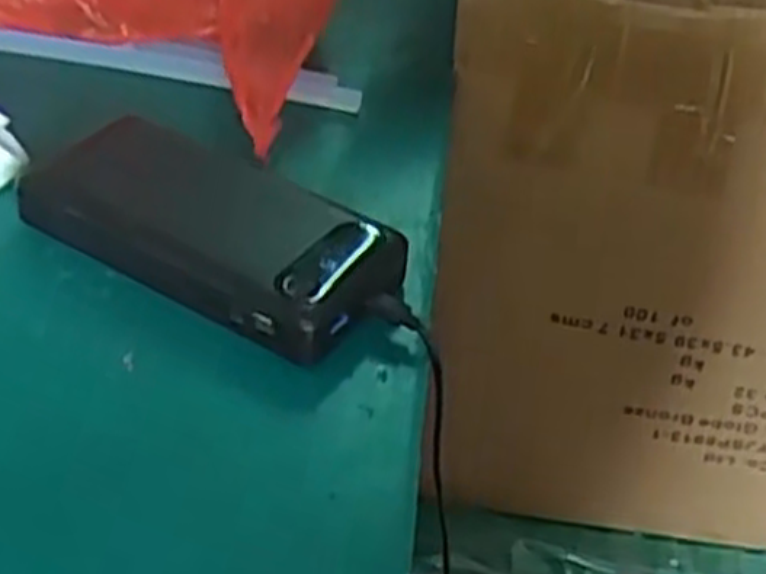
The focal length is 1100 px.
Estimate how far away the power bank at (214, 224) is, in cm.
46.4
